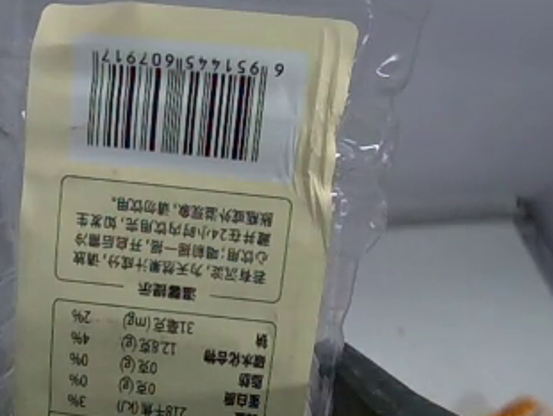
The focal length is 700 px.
- depth diff the spot at (493, 274) - the spot at (8, 8): 79.3 centimetres
- the spot at (173, 349) ↔ the spot at (493, 274) distance: 84.1 centimetres
- the spot at (200, 295) camera range: 11.2 centimetres
- the spot at (173, 349) depth estimate: 11.2 centimetres
- the spot at (63, 265) distance to camera: 11.0 centimetres
- lens-to-spot at (24, 322) distance: 11.0 centimetres
- sensor-to-spot at (132, 288) distance: 11.1 centimetres
